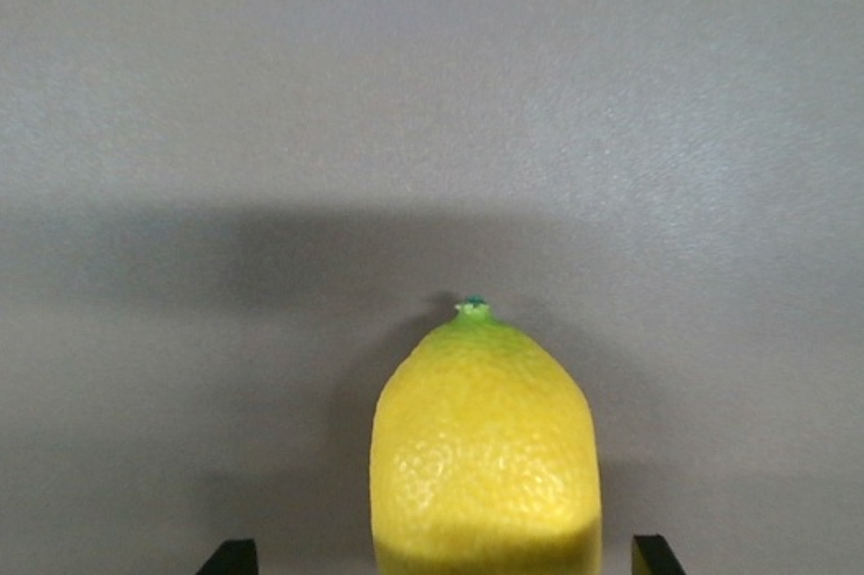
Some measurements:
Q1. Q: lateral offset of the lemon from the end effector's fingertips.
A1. 1.0cm right, roughly.

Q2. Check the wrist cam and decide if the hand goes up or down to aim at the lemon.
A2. Up from the camera's view.

